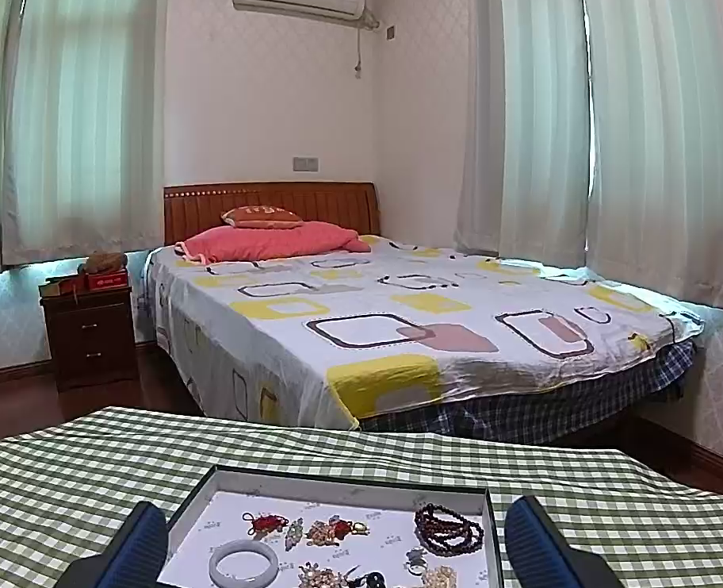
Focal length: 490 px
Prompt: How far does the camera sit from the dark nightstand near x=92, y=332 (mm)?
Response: ~2070 mm

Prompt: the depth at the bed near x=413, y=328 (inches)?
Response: ~41.4 in

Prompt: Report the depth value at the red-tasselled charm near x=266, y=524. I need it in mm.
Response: ~465 mm

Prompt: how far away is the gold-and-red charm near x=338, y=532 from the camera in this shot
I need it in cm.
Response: ~46.5 cm

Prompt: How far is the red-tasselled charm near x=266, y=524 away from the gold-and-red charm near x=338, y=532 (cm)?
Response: ~7.7 cm

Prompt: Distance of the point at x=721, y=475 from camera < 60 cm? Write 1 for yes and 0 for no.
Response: 0

